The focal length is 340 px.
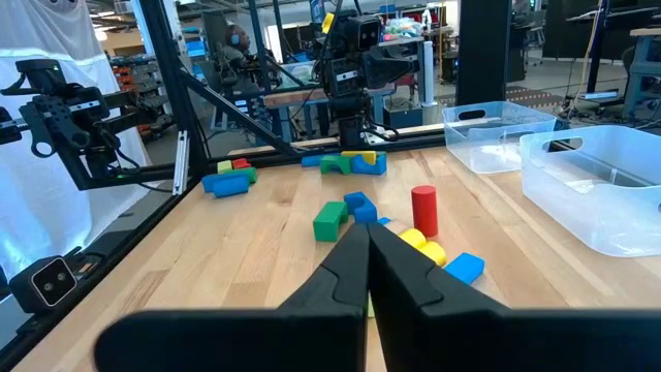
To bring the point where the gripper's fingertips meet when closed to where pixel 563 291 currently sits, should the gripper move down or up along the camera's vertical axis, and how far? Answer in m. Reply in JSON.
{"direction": "down", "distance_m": 0.080}

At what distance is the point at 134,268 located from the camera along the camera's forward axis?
447 millimetres

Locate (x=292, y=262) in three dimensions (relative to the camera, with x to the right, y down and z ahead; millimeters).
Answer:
(-46, 95, 409)

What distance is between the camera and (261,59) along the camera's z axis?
2.267 metres

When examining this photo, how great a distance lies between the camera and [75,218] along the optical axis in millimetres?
2224

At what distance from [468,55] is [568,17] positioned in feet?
6.130

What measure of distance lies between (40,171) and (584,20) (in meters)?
5.343

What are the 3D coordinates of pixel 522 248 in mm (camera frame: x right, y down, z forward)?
(216, 71, 375)

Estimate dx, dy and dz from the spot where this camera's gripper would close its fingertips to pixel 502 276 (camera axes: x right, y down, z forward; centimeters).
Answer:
(16.5, 7.4, 23.0)

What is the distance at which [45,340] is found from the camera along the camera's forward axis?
1.113 ft

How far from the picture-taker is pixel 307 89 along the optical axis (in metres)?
2.132

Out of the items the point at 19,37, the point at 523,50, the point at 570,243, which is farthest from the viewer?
the point at 523,50

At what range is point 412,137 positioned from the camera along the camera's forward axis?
76.5cm

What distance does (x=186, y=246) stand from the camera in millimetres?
482

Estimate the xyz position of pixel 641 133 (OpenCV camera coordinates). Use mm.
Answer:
(401, -66, 427)

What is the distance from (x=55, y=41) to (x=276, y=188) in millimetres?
2904

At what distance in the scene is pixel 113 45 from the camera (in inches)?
165.82

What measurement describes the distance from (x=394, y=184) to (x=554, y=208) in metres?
0.243

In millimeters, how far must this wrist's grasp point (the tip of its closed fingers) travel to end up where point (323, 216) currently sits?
344

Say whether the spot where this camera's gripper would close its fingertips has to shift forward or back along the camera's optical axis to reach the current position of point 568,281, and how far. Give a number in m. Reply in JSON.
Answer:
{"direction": "forward", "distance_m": 0.211}

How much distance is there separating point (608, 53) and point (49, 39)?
528.8 cm

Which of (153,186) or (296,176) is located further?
(153,186)

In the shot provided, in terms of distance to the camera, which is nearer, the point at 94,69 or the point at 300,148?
the point at 300,148

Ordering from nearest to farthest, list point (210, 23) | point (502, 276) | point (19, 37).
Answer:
point (502, 276) < point (19, 37) < point (210, 23)

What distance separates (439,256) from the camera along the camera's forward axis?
34.2 cm

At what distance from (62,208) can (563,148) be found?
8.735 ft

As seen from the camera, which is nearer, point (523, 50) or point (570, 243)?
point (570, 243)
